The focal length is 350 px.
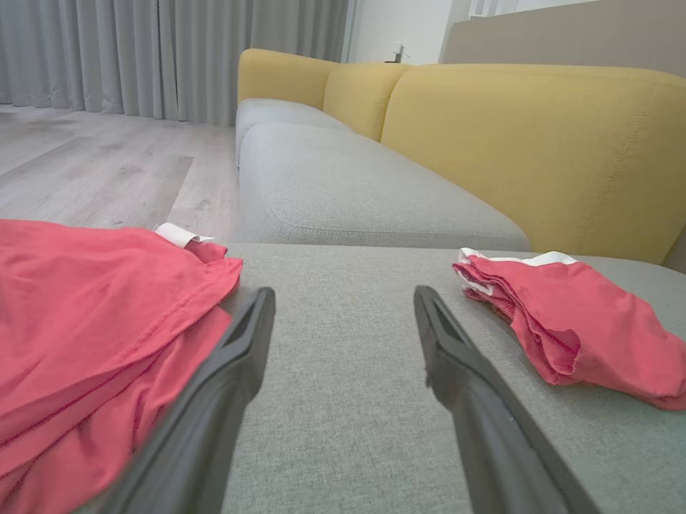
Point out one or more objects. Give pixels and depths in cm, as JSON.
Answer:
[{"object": "crumpled garment", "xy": [43, 335], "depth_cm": 17.4}]

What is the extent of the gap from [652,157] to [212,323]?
2.581 ft

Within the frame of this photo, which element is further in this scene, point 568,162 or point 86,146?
point 86,146

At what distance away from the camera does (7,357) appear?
0.164 metres

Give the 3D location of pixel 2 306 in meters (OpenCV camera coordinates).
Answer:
(-0.181, 0.026, 0.177)

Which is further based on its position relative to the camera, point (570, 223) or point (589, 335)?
point (570, 223)

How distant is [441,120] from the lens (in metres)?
1.153

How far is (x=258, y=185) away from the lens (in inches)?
29.17

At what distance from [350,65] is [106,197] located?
1.588m

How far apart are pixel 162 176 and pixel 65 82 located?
2.087 m

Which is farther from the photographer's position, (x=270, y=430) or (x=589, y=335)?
(x=589, y=335)

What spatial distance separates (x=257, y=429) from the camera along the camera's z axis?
0.578 feet

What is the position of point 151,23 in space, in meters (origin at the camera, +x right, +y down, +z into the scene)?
(-1.557, -1.898, 2.837)

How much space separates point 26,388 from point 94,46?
3697mm

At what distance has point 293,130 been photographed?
4.095ft

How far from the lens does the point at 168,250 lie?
0.823 feet

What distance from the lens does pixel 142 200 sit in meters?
1.405

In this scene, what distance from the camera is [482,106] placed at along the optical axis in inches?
37.83
